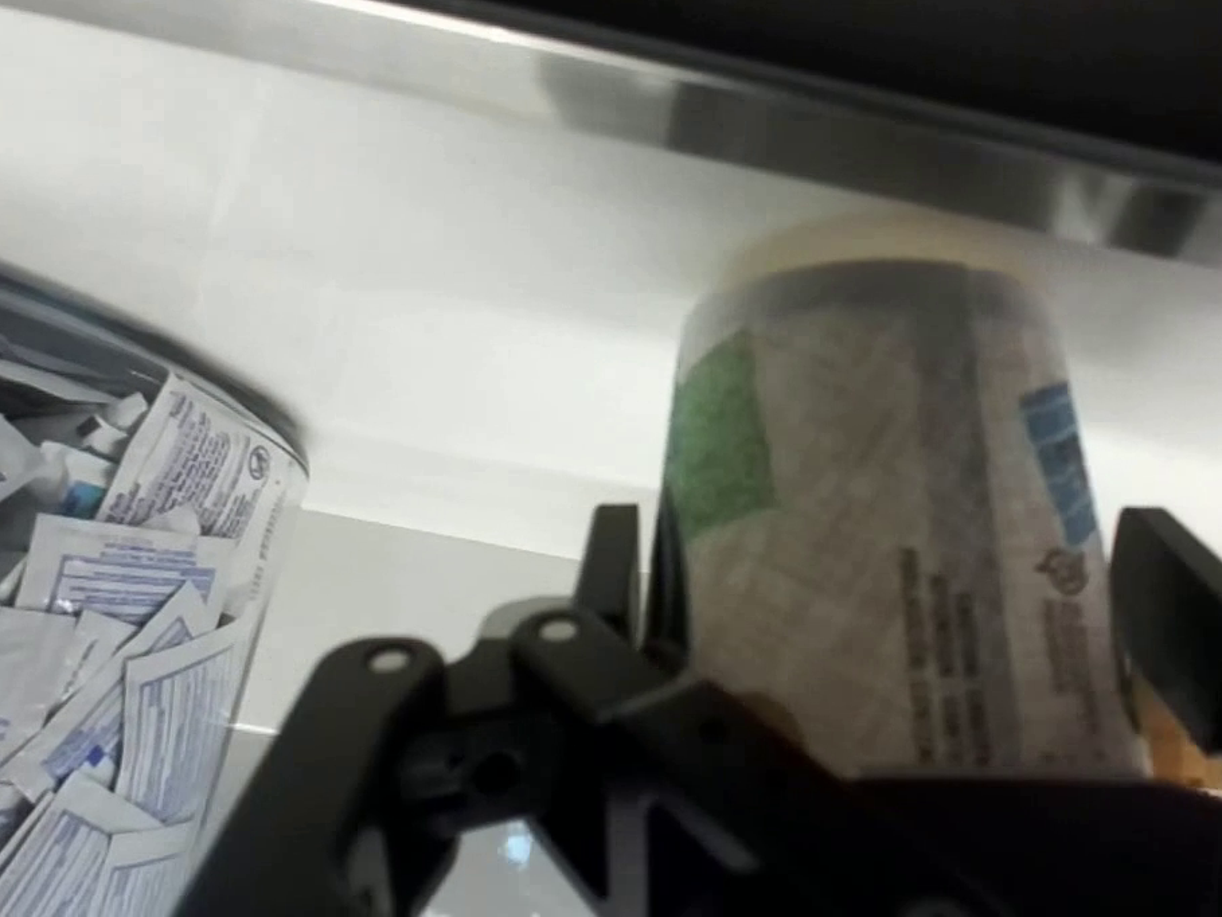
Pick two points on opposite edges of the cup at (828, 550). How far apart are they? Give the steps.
Actual span ≈ 5.9 cm
Opposite edges: (679, 581), (1091, 496)
Span in pixels = √((1091 - 679)² + (581 - 496)²) = 421 px
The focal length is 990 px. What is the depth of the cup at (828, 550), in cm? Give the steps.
Depth = focal length × actual span / span in pixels = 990 × 5.9 / 421 = 13.9 cm
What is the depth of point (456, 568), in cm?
46.0
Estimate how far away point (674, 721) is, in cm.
9.3
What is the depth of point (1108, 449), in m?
0.205
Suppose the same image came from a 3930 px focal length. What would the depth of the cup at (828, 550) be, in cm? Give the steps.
Depth = focal length × actual span / span in pixels = 3930 × 5.9 / 421 = 55.1 cm
